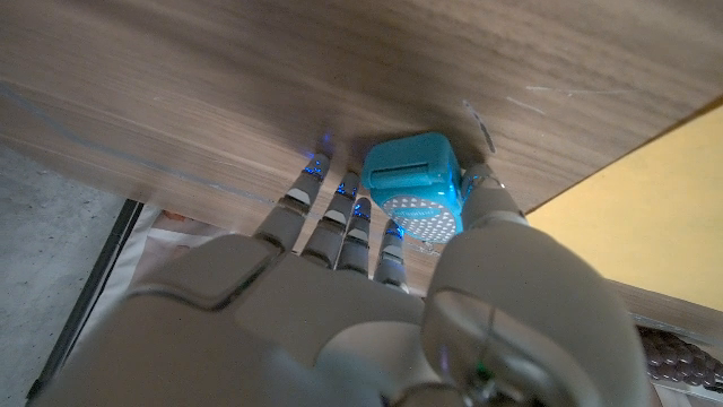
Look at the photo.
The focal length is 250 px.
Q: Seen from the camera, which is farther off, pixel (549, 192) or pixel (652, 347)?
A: pixel (652, 347)
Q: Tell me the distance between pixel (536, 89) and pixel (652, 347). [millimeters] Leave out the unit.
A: 463
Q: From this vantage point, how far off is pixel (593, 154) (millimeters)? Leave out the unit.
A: 108
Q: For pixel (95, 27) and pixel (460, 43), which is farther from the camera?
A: pixel (95, 27)
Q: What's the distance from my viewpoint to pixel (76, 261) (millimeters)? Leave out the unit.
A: 470
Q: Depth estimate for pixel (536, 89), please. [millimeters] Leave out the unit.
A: 90
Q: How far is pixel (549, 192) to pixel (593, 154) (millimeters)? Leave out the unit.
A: 33
